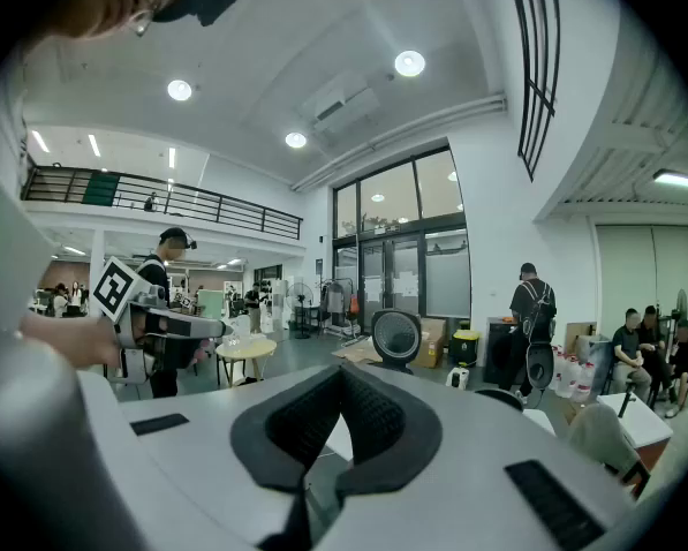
Q1. So how far away from us is pixel x=401, y=125 in this picture? Roughly is fine.
A1. 3.0 m.

Q2. Give me the range from the camera to pixel x=320, y=199. Roughly is fine.
A2. 5.1 m.

Q3. So which is further, the lid at pixel x=468, y=334 or pixel x=441, y=258?
A3. Pixel x=441, y=258.

Q4. What's the camera's distance to pixel x=267, y=165? Roughly is fine.
A4. 4.4 m.

Q5. Can you tell how far pixel x=290, y=317 is from the camera? Roughly is fine.
A5. 4.9 m.

Q6. Straight-line distance, the lid at pixel x=468, y=334 to pixel x=401, y=125? Roughly is fine.
A6. 4.4 m.

